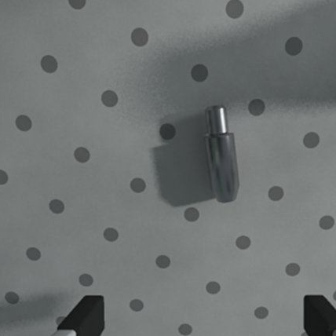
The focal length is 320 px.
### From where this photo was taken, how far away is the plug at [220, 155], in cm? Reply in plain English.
14.6 cm.

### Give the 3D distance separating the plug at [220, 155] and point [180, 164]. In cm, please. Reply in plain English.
I get 2.6 cm.

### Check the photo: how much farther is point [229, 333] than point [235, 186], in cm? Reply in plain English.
Approximately 3.3 cm.

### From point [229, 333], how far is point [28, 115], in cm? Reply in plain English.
Around 16.3 cm, point to point.

